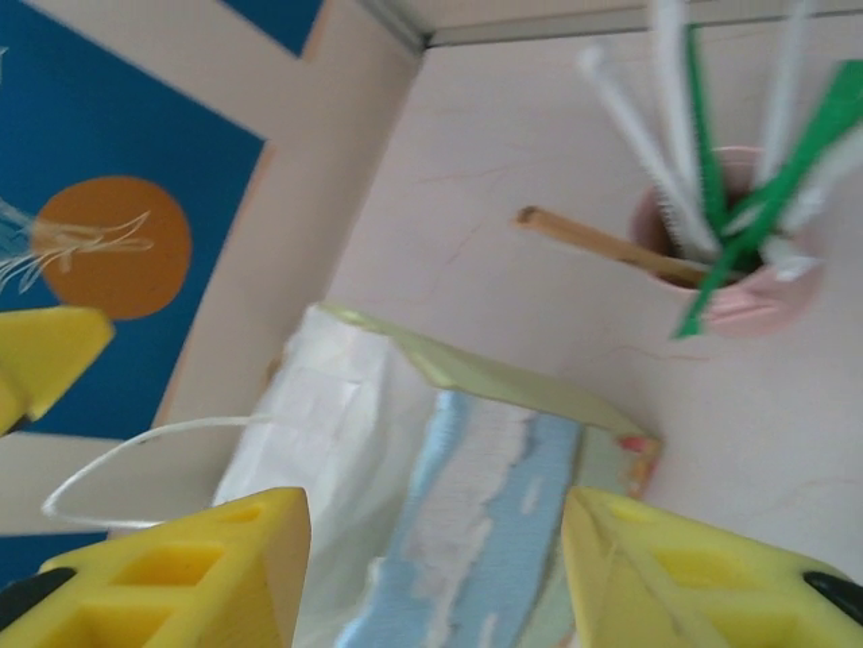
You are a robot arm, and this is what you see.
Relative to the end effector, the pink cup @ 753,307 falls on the right.
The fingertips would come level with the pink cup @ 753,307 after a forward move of 222 mm.
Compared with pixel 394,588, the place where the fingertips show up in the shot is higher.
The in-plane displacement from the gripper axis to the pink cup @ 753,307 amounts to 192 mm right and 61 mm down.
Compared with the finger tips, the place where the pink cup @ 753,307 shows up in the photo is higher.
